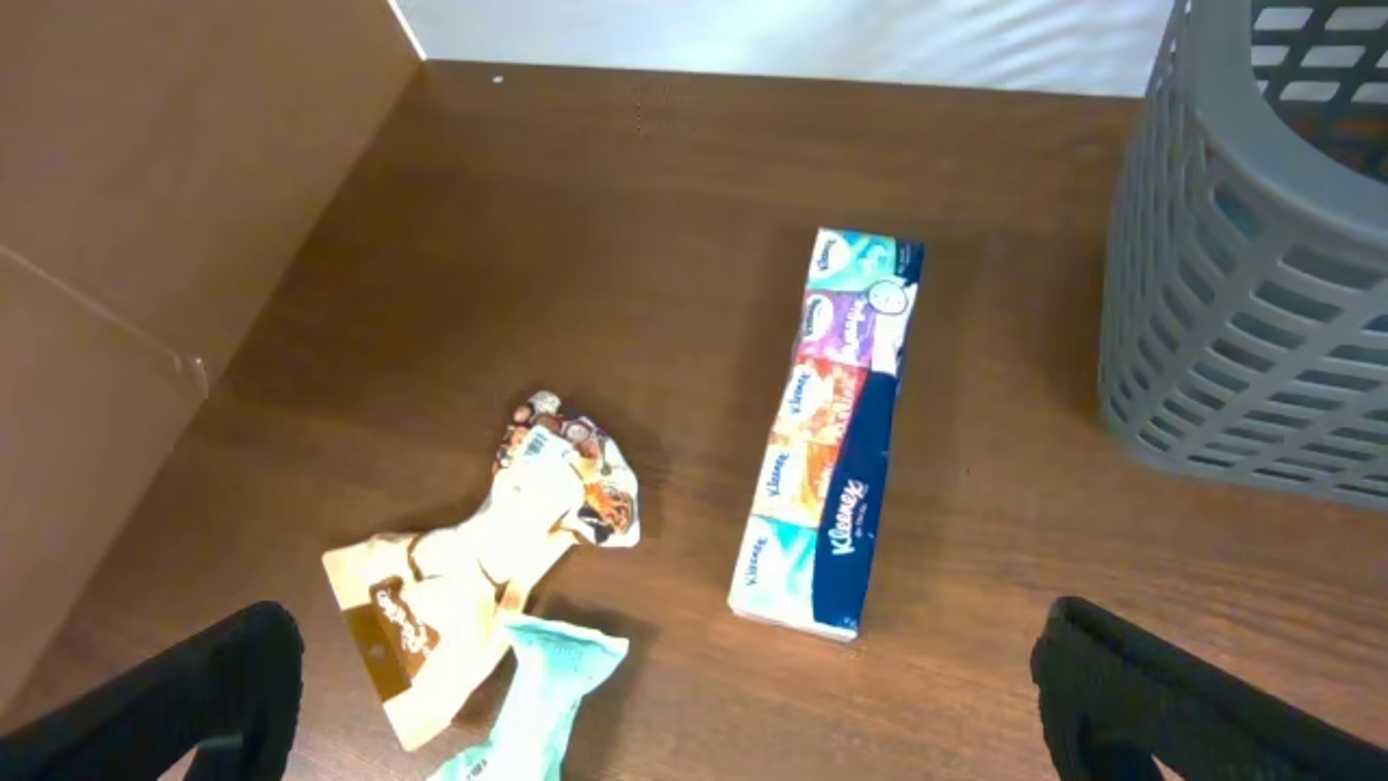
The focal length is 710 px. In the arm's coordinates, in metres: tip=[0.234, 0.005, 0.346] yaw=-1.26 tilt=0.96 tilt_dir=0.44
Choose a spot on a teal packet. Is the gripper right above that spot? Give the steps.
Teal packet: pixel (571, 658)
Where the gripper would land: (800, 739)
Error right in the picture ≈ -0.134 m
Error up in the picture ≈ 0.044 m
Picture right, in the arm's axes = (cos(yaw), sin(yaw)) = (cos(-1.26), sin(-1.26)) = (0.306, -0.952)
Picture up, in the arm's axes = (-sin(yaw), cos(yaw)) = (0.952, 0.306)
Move = error right × picture right + error up × picture up = -0.134 × (0.306, -0.952) + 0.044 × (0.952, 0.306) = (0.001, 0.141) m
New position = tip + move = (0.234, 0.005) + (0.001, 0.141) = (0.235, 0.146) m
Distance to move = √(0.001² + 0.141²) = 0.141 m
Lined up (within 0.02 m)? 0.141 ≥ 0.02, so no
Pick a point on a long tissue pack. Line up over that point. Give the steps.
Long tissue pack: pixel (803, 573)
Where the gripper would land: (800, 739)
Error right in the picture ≈ 0.009 m
Error up in the picture ≈ 0.082 m
Picture right, in the arm's axes = (cos(yaw), sin(yaw)) = (cos(-1.26), sin(-1.26)) = (0.306, -0.952)
Picture up, in the arm's axes = (-sin(yaw), cos(yaw)) = (0.952, 0.306)
Move = error right × picture right + error up × picture up = 0.009 × (0.306, -0.952) + 0.082 × (0.952, 0.306) = (0.081, 0.017) m
New position = tip + move = (0.234, 0.005) + (0.081, 0.017) = (0.315, 0.022) m
Distance to move = √(0.081² + 0.017²) = 0.083 m
Lined up before the move (within 0.02 m)? 0.083 ≥ 0.02, so no
